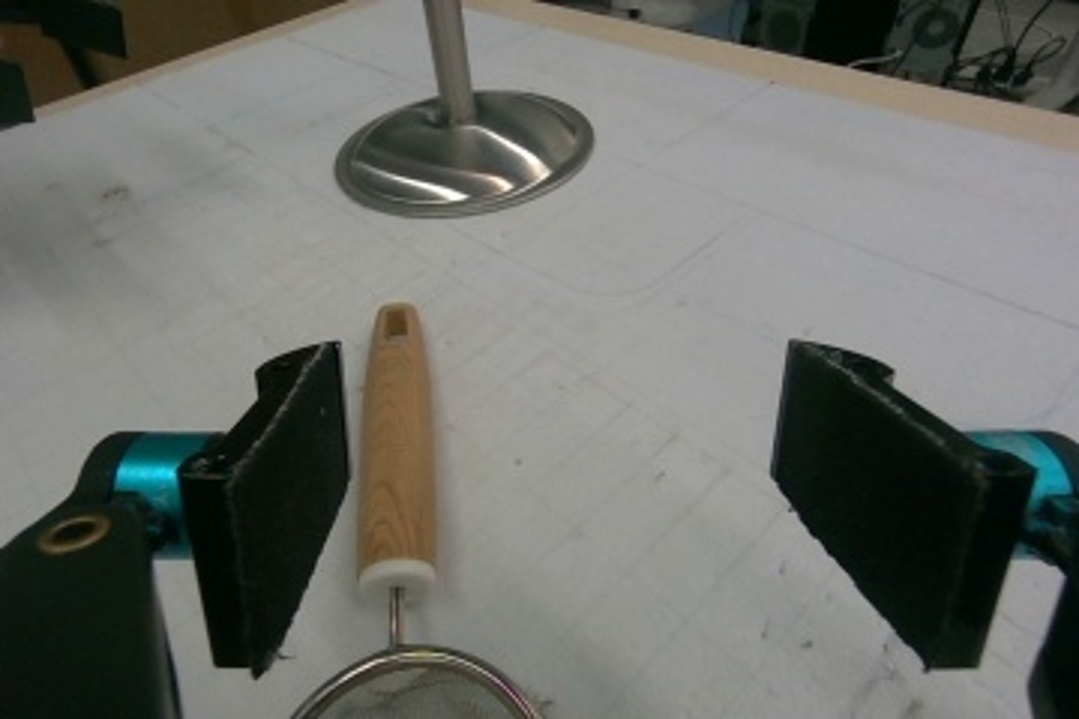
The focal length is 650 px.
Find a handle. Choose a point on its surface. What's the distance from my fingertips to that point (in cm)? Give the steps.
Where the fingertips would meet: pixel (545, 396), depth ≈ 11.2 cm
Handle: pixel (400, 498), depth ≈ 18.3 cm
Forward = object depth − fingertip depth = 18.3 − 11.2 = 7.1 cm
Right of the fingertips ≈ -3.5 cm
Down from the fingertips ≈ 3.3 cm
Straight-line distance = √(forward² + right² + down²) = √(7.1² + (-3.5)² + 3.3²) = 8.6 cm
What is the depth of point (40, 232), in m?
0.359
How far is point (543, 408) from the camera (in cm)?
22.7
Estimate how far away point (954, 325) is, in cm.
23.4
